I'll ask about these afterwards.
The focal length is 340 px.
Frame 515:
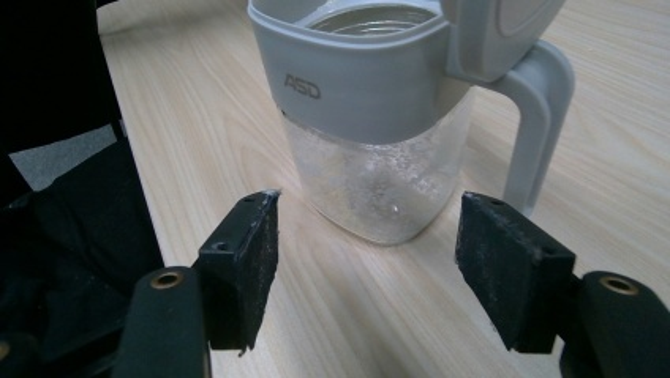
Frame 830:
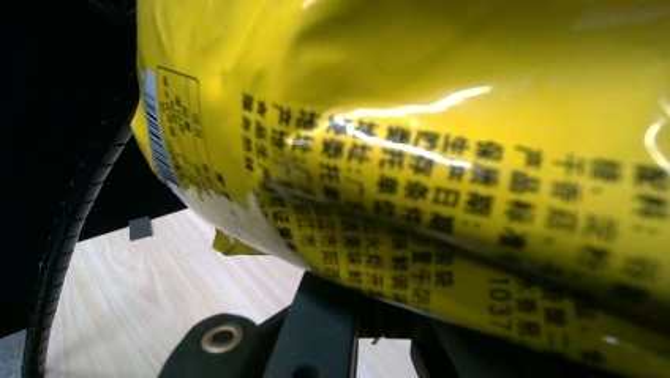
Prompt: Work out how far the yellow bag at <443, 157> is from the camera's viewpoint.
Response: roughly 0.046 m

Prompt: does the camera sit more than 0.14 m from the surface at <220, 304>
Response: yes

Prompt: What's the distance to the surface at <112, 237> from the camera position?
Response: roughly 0.359 m

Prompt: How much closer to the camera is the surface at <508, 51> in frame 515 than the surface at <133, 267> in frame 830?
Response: 0.226 m

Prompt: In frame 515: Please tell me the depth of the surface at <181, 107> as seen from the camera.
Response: roughly 0.271 m

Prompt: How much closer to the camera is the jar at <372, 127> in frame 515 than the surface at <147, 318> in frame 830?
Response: 0.140 m

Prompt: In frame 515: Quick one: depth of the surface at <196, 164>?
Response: roughly 0.225 m

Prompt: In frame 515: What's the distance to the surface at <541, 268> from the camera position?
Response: roughly 0.068 m

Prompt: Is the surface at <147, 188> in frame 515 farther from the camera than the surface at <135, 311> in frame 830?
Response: no

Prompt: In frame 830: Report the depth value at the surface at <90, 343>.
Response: roughly 0.232 m

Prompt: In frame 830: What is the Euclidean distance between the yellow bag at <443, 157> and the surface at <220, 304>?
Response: roughly 0.256 m

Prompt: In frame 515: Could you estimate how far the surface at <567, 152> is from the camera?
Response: roughly 0.191 m

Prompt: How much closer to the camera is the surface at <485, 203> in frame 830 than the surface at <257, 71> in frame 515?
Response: 0.248 m

